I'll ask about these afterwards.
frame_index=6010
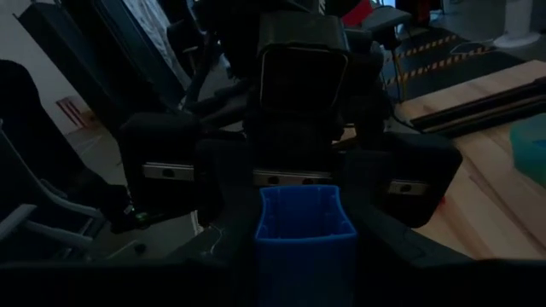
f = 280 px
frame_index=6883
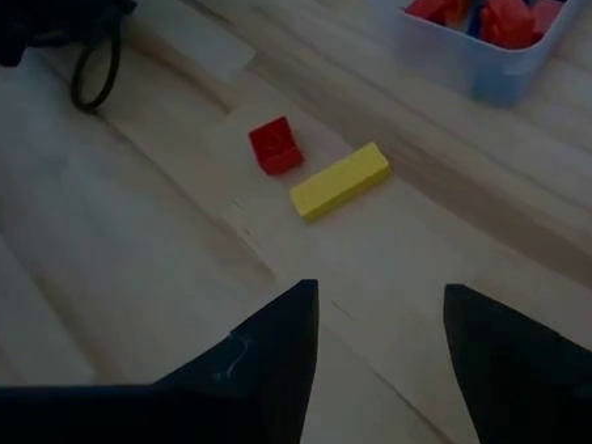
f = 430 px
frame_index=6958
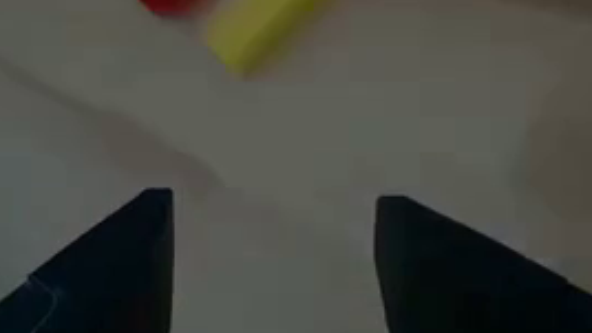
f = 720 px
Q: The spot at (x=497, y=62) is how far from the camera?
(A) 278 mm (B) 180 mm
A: A
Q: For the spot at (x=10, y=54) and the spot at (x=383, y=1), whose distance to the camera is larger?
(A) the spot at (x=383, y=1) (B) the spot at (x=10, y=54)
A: B
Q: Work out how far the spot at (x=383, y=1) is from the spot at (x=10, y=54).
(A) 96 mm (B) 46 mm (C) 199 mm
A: C
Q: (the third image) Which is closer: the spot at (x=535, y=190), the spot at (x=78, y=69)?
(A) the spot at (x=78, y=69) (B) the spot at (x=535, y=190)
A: B
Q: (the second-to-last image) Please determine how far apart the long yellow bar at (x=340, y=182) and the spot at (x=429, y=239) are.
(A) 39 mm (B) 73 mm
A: B
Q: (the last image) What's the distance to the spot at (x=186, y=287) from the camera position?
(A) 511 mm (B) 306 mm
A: B
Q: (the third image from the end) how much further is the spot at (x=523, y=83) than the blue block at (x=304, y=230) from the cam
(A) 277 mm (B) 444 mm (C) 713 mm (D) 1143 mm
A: B
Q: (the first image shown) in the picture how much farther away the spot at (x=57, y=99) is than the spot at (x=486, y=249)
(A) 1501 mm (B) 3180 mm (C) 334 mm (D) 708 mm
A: B
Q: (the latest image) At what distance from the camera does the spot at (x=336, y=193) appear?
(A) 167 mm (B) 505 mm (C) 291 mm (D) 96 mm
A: C
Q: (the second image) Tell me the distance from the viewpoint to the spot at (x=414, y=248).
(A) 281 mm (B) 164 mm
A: A
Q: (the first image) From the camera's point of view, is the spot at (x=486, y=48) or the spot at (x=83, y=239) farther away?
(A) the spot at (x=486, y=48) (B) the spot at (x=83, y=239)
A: A
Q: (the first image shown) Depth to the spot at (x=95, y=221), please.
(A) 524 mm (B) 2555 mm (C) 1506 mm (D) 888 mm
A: C
